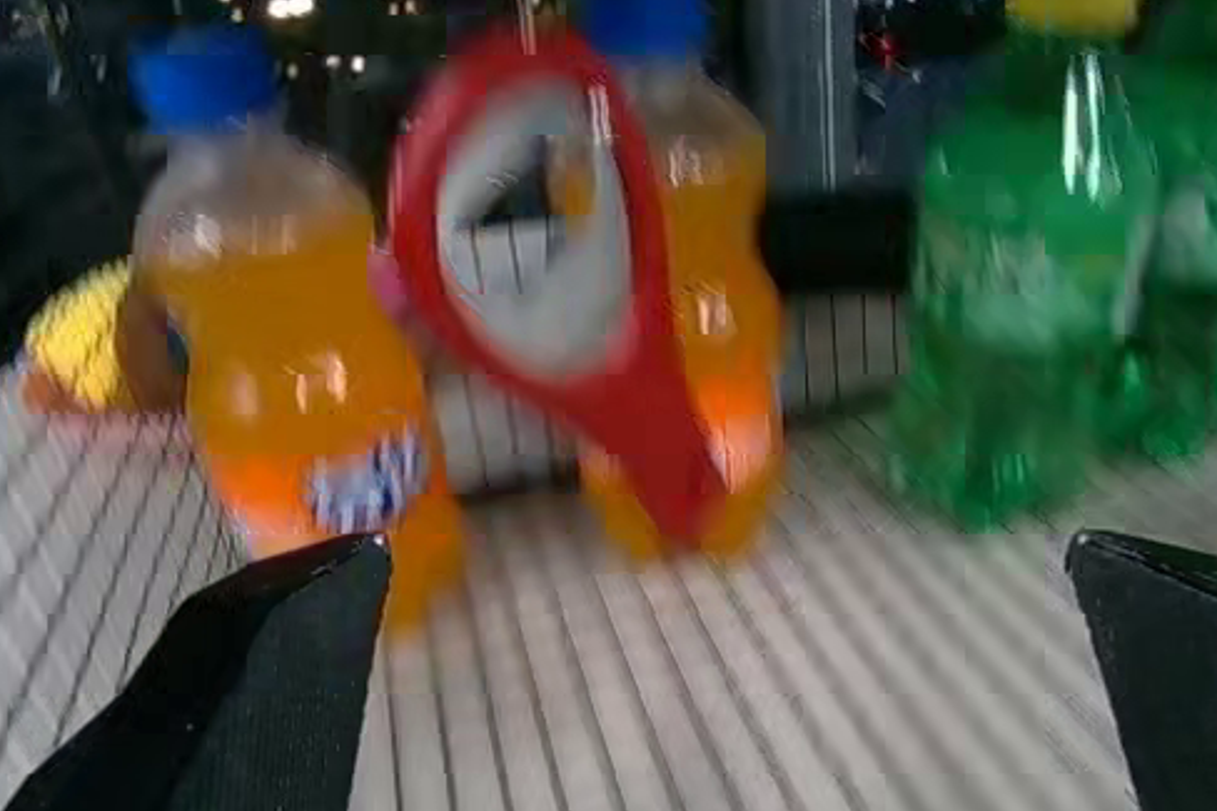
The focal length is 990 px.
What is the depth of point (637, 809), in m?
0.23
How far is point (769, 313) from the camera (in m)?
0.27
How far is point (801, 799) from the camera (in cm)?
22.3
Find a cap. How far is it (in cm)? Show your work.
Position in the image: (205, 81)
Edge pixels: (141, 99), (269, 57)
Span in pixels = √((269 − 141)² + (99 − 57)²) = 135 px
Actual span ≈ 3.0 cm
Depth = focal length × actual span / span in pixels = 990 × 3.0 / 135 = 22.0 cm
